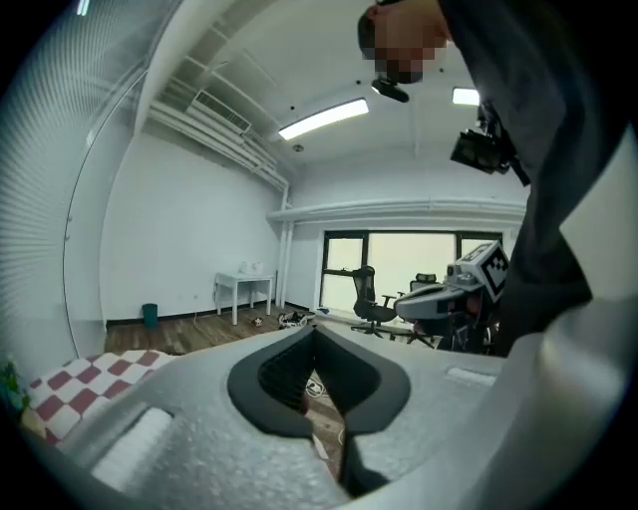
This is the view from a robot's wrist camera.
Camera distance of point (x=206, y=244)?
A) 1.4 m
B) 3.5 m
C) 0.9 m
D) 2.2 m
D
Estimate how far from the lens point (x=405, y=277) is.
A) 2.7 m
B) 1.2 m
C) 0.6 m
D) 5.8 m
A
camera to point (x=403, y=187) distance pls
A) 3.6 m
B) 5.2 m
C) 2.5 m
C
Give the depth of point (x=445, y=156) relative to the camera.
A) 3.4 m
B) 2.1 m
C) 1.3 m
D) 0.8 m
B
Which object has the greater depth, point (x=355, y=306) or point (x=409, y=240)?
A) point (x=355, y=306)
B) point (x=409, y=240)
B
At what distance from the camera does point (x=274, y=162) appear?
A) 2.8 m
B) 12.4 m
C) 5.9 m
A
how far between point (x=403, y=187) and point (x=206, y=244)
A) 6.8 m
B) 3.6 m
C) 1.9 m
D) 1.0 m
B
